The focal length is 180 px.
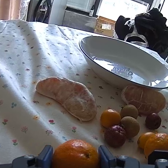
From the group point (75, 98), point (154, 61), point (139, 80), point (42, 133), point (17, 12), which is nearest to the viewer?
point (42, 133)

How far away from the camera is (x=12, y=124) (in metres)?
0.188

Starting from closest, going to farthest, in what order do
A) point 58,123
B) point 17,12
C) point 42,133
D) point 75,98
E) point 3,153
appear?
point 3,153 < point 42,133 < point 58,123 < point 75,98 < point 17,12

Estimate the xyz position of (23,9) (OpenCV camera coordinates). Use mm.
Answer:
(-500, -640, 1372)

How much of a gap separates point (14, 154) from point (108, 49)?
0.334m

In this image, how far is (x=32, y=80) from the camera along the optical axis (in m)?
0.271

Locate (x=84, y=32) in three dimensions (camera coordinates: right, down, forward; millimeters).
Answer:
(2, -168, 567)

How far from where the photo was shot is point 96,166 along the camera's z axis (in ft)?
0.396

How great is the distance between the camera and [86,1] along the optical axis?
2768 millimetres

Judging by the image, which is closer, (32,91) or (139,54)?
(32,91)

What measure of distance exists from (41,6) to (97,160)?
1926mm

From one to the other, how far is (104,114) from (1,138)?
0.421 feet

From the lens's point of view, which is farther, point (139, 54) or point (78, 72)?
point (139, 54)

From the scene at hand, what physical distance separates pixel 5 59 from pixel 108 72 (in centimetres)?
18.4

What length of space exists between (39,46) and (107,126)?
225 millimetres

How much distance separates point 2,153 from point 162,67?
37.0cm

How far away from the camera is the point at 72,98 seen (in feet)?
0.784

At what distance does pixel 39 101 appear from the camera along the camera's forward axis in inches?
9.37

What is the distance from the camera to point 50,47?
39.2 cm

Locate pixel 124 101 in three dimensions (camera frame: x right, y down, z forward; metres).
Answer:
(0.064, 0.027, 0.282)

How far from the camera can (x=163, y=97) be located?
0.276 meters

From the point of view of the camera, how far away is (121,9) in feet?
8.981
